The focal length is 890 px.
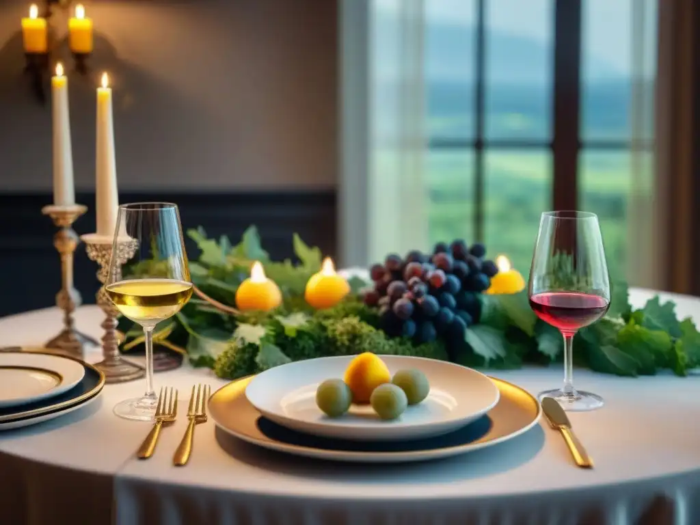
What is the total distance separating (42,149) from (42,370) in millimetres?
2529

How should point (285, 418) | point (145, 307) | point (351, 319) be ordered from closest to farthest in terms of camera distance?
point (285, 418), point (145, 307), point (351, 319)

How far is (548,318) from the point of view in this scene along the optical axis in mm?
1154

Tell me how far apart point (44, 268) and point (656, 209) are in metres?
2.49

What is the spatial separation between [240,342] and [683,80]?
2.75 metres

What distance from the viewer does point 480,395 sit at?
42.5 inches

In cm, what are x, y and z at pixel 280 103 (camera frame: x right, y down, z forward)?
(-28, -63, 356)

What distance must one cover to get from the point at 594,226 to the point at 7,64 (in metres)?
2.96

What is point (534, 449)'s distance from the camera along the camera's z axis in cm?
98

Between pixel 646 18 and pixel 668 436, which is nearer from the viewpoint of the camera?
pixel 668 436

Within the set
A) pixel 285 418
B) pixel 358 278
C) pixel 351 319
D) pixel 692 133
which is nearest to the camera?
pixel 285 418

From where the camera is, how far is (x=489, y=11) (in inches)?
144

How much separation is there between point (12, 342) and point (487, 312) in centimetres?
83

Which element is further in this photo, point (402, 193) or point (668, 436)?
point (402, 193)

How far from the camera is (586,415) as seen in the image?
44.2 inches

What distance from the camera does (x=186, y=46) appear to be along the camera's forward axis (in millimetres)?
3531

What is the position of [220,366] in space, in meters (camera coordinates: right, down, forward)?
(-0.19, 0.15, 1.31)

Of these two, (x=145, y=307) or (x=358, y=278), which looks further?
(x=358, y=278)

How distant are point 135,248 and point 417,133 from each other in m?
2.52

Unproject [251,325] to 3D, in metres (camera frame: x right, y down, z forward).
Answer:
(-0.15, 0.10, 1.40)

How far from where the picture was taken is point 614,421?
43.4 inches

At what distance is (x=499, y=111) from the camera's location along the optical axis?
3.72m

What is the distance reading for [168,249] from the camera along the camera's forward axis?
1123 mm
